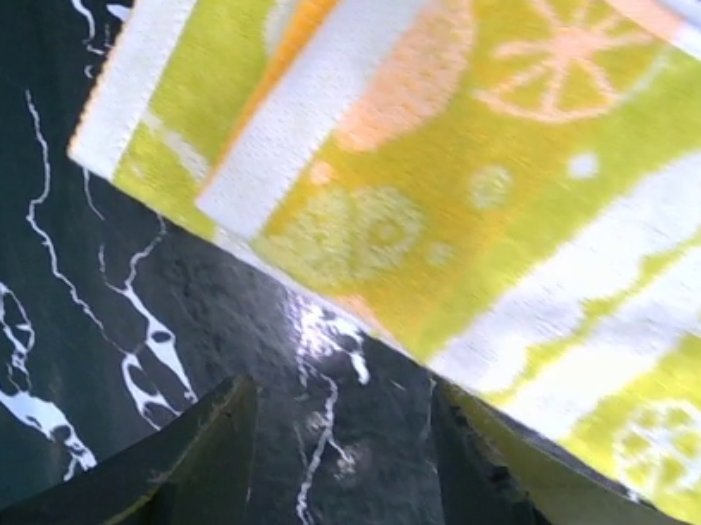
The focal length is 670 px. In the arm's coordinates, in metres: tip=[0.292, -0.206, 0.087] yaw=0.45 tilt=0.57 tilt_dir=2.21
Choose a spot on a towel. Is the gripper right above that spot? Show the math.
Towel: pixel (627, 234)
Spot straight below the gripper: (369, 319)
Offset right in the picture ~ 0.073 m
Offset up in the picture ~ 0.029 m
Picture right, in the arm's axes = (cos(yaw), sin(yaw)) = (cos(0.45), sin(0.45)) = (0.900, 0.435)
Picture up, in the arm's axes = (-sin(yaw), cos(yaw)) = (-0.435, 0.900)
Move = offset right * picture right + offset up * picture up = 0.073 * (0.900, 0.435) + 0.029 * (-0.435, 0.900) = (0.053, 0.058) m
Goal = tip + move = (0.292, -0.206) + (0.053, 0.058) = (0.345, -0.148) m
Length of the move = sqrt(0.053**2 + 0.058**2) = 0.079 m
Lined up (within 0.02 m)? 0.079 >= 0.02, so no
